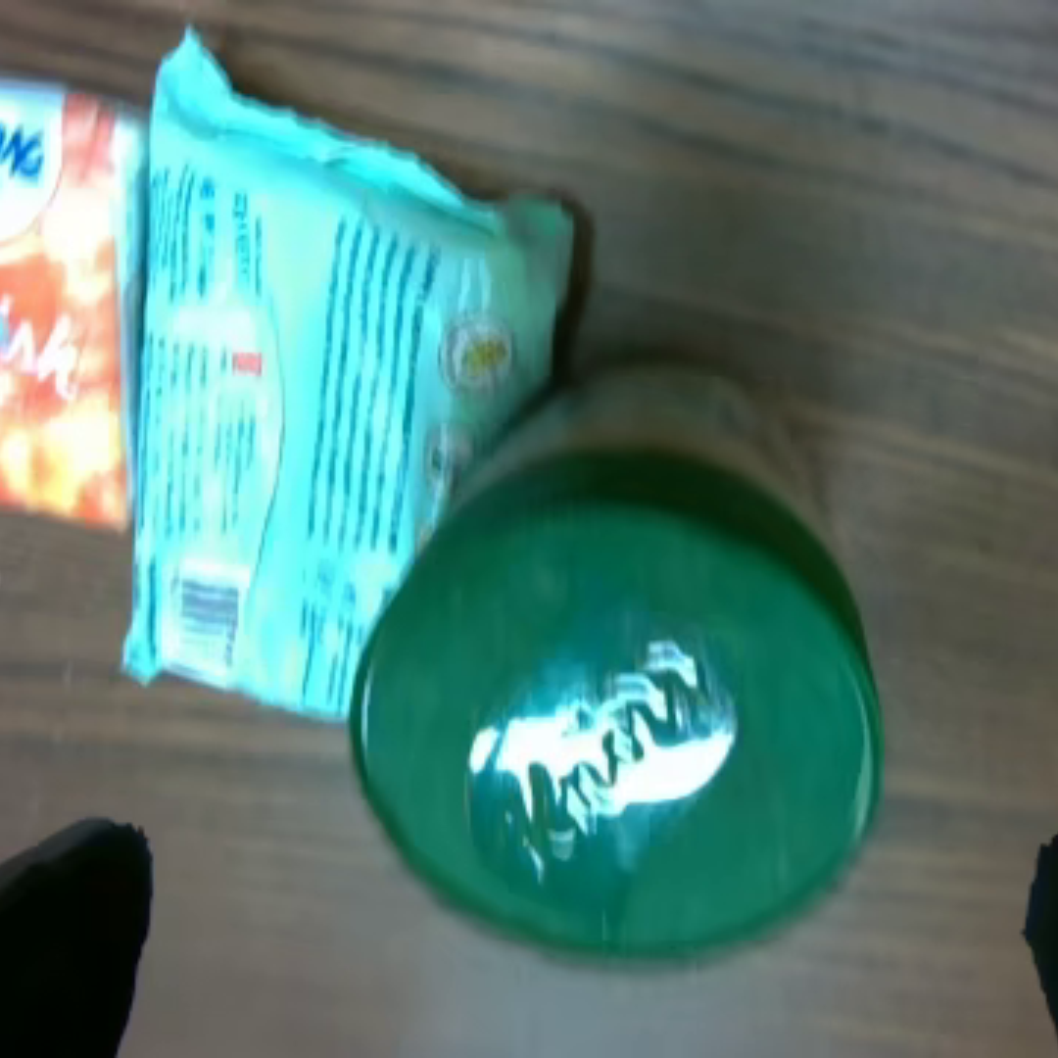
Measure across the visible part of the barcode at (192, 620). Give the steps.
Real span ~ 1.5 cm
Edges: (165, 616), (237, 628)
Span in the image = sqrt((237 - 165)**2 + (628 - 616)**2) = 73 px
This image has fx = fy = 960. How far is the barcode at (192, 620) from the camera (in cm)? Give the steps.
Distance = focal length * real span / span in the image = 960 * 1.5 / 73 = 19.7 cm
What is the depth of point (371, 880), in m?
0.237
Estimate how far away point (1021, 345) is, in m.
0.173
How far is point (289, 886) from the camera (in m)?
0.241
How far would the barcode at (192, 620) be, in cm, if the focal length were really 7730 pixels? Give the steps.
Distance = focal length * real span / span in the image = 7730 * 1.5 / 73 = 158.8 cm
